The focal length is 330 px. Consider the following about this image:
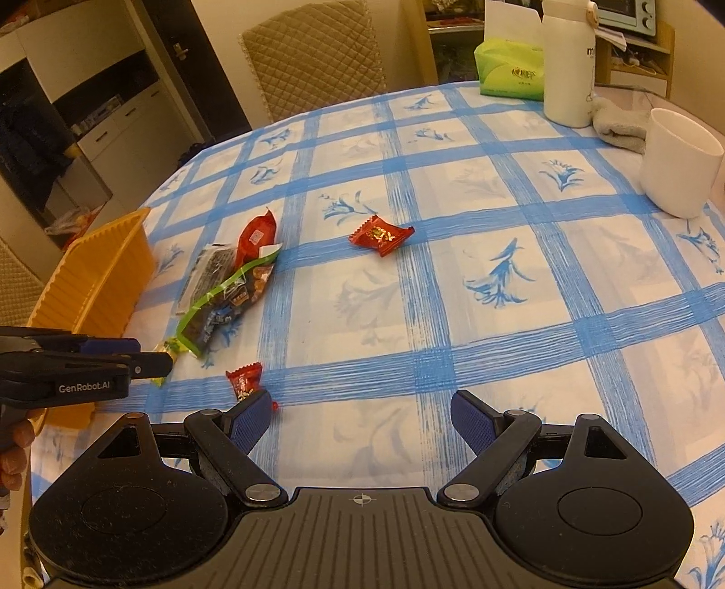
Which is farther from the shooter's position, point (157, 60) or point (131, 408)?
point (157, 60)

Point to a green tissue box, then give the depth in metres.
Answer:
(510, 68), 0.355 metres

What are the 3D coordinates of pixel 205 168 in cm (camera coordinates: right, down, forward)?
(-26.8, -24.8, 49.8)

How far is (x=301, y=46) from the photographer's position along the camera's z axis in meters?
0.838

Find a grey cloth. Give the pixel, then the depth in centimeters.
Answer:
(619, 123), 26.4 centimeters

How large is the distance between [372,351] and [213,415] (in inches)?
5.46

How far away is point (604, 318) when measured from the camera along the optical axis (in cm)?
18.6

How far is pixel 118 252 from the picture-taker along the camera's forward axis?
28.0 centimetres

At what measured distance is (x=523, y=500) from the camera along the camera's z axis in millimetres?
51

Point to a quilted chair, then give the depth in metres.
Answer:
[308,55], 0.861 metres

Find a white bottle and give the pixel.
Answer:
(569, 64)

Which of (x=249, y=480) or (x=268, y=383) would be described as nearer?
(x=249, y=480)

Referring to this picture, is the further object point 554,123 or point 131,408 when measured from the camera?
point 554,123

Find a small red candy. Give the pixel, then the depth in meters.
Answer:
[245,381], 0.208 meters

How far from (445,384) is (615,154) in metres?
0.340

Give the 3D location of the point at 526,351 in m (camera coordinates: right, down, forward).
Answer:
(0.101, 0.024, 0.191)

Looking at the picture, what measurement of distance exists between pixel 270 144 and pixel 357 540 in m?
0.536

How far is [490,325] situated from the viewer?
0.681ft

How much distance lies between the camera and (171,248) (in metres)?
0.371

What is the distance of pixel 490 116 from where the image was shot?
36.8 centimetres

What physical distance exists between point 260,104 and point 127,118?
5.100ft

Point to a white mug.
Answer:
[680,168]

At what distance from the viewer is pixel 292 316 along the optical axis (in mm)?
254
